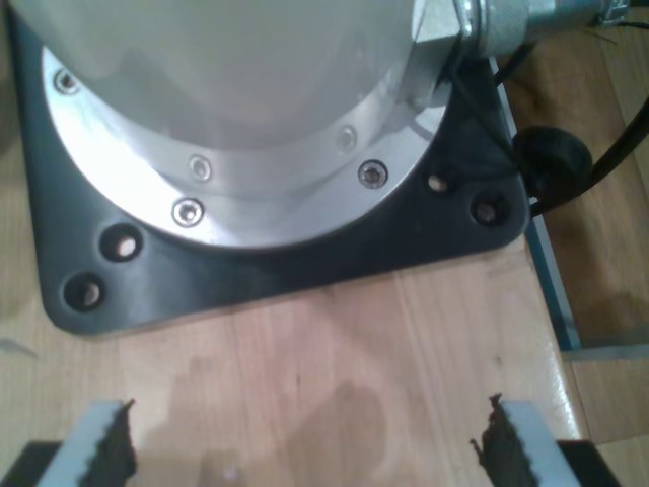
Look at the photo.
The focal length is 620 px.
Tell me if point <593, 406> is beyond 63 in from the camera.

no

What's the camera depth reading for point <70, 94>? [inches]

About 7 in from the camera.

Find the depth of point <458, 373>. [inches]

The camera is 7 in from point <458, 373>.

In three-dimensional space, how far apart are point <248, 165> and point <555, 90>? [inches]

It comes to 35 in.

